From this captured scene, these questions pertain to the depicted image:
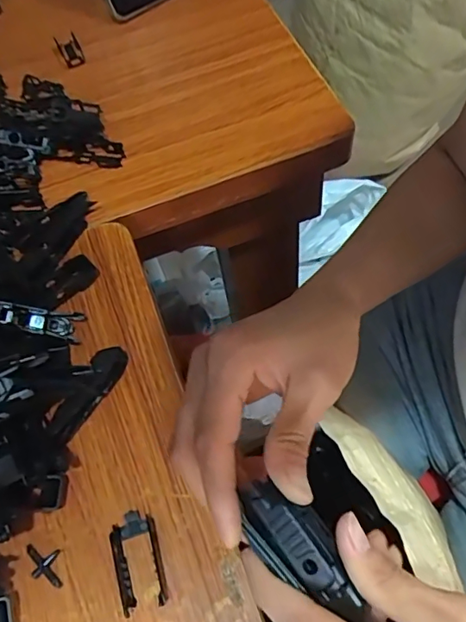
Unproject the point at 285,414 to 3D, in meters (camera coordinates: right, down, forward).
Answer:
(0.022, 0.044, 0.220)

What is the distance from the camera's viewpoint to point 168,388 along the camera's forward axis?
1.064 feet

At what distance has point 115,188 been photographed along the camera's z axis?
410 millimetres

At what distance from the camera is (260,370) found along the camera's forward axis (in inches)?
8.64

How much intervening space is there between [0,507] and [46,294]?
14.3 centimetres

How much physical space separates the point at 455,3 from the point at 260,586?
0.80 m

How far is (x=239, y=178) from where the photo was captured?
1.331ft

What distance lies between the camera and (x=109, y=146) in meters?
0.42

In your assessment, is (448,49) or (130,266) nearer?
(130,266)

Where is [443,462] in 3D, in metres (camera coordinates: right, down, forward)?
(0.168, 0.121, 0.405)

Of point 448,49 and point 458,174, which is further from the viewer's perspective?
point 448,49

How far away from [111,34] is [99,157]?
16.3cm

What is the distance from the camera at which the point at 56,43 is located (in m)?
0.51

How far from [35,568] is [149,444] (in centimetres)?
8.7

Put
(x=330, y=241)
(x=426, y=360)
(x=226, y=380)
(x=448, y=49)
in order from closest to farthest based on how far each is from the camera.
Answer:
(x=226, y=380) → (x=426, y=360) → (x=448, y=49) → (x=330, y=241)

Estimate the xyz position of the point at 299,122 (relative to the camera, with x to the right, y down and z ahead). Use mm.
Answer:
(54, -154, 426)

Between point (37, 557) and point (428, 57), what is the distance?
2.800 ft

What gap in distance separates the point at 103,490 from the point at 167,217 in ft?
0.70

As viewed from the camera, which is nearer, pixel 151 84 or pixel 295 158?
pixel 295 158

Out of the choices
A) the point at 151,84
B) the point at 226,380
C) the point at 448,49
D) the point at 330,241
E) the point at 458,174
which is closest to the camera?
the point at 226,380

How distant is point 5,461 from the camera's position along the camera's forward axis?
27.3cm

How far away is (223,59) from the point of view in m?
0.47

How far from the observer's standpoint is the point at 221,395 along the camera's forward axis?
212mm
